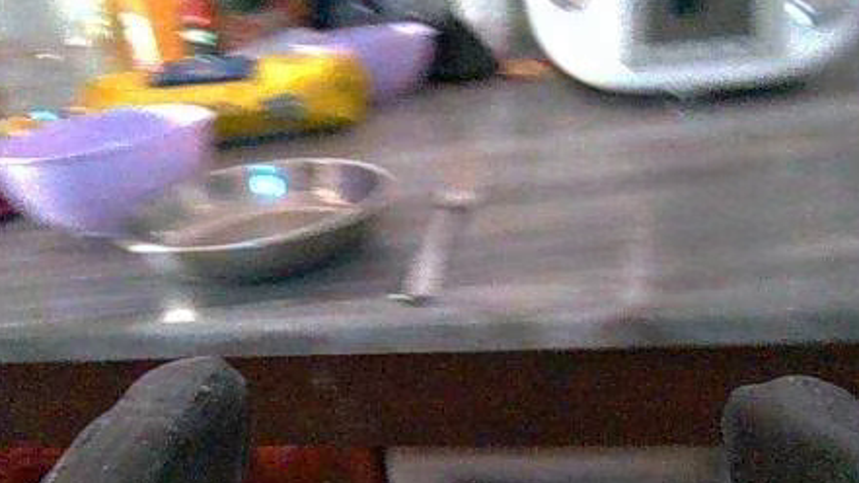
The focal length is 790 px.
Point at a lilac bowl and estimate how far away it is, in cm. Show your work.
Location: (76, 174)
Endpoints: (2, 194), (208, 155)
Apparent size = sqrt((208 - 2)**2 + (194 - 155)**2) = 210 px
Real size ~ 13.2 cm
Distance from the camera = focal length * real size / apparent size = 790 * 13.2 / 210 = 49.7 cm
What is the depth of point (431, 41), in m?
0.816
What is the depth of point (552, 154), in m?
0.566
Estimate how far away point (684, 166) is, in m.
0.508
